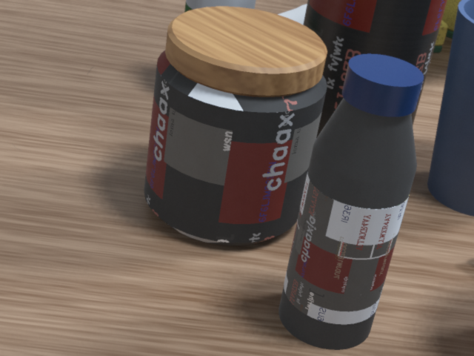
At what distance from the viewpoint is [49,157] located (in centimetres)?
50.0

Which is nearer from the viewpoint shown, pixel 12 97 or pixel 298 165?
pixel 298 165

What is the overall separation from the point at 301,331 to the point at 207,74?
0.124 metres

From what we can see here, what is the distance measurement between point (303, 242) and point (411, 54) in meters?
0.182

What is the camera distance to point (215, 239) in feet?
1.451

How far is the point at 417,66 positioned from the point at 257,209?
0.500ft

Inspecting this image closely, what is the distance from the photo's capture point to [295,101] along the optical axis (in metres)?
0.415

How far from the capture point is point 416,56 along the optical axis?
517mm

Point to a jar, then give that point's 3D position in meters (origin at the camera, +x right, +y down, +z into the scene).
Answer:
[233,124], at (-0.002, -0.025, 0.409)

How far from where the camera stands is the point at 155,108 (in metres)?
0.438

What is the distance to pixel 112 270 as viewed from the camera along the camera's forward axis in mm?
421

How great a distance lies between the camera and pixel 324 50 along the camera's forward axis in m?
0.431

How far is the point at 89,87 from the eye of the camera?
0.583 metres

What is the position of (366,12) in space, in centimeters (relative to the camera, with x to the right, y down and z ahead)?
(7.3, -9.3, 49.7)

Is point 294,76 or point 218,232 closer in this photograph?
point 294,76

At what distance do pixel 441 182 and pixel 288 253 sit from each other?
0.380ft

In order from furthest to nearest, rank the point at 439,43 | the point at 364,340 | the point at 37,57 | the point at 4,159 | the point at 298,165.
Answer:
the point at 439,43
the point at 37,57
the point at 4,159
the point at 298,165
the point at 364,340

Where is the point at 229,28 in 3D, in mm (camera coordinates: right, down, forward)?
(-4, -74, 435)
